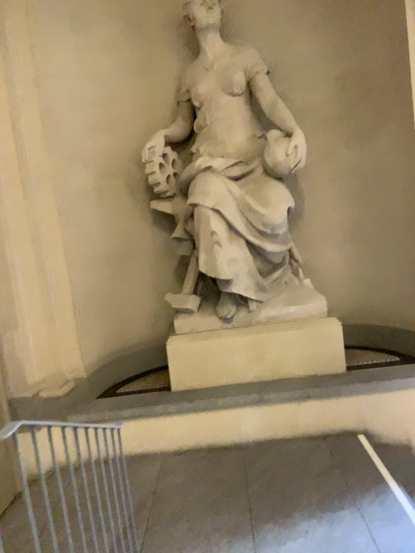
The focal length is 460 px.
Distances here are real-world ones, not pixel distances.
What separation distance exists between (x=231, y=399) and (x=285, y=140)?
224cm

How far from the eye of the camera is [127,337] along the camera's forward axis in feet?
15.9

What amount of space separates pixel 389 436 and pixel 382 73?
127 inches

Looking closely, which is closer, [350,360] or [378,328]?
[350,360]

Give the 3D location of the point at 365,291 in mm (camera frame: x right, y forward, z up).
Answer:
(1618, 4762, -173)

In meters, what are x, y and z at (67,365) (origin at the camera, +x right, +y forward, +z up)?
(-1.28, 4.18, -0.82)

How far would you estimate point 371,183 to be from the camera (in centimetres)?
447

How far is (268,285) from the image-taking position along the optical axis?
171 inches

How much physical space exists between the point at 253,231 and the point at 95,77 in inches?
88.8

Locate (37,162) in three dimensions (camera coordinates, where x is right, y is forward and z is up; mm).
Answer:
(-1483, 3994, 976)

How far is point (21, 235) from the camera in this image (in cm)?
393

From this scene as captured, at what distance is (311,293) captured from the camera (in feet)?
14.1

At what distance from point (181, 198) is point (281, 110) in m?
1.22

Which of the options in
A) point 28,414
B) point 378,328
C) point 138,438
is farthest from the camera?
point 378,328

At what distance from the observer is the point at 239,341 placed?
4109 millimetres

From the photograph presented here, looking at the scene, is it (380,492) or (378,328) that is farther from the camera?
(378,328)

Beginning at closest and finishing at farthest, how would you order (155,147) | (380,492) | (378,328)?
(380,492), (155,147), (378,328)

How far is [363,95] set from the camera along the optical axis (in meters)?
4.31

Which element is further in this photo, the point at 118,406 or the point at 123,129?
the point at 123,129

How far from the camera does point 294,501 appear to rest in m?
3.14

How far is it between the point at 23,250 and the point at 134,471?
6.74ft

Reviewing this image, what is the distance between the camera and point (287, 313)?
13.8ft

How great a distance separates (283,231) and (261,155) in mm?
732
